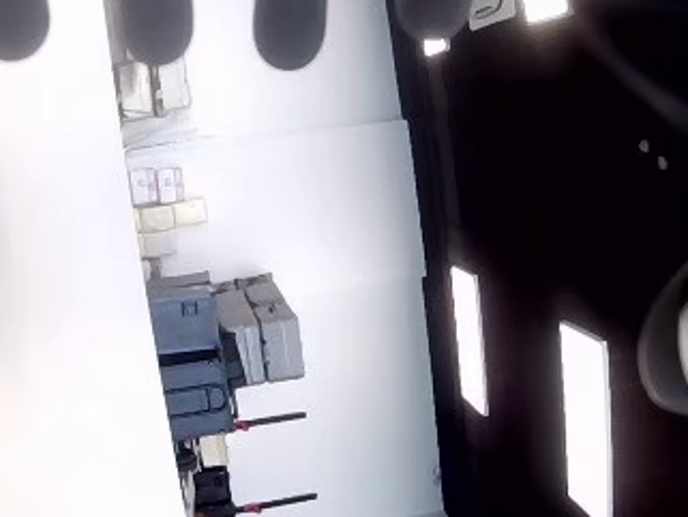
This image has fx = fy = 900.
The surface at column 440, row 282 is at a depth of 13.7 feet.
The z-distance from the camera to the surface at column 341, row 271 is 13.3 feet.
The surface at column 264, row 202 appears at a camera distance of 12.8 feet.
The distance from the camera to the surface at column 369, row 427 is 14.1 feet.
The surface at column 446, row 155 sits 13.3 feet from the camera.
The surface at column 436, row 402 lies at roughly 14.3 feet from the camera.
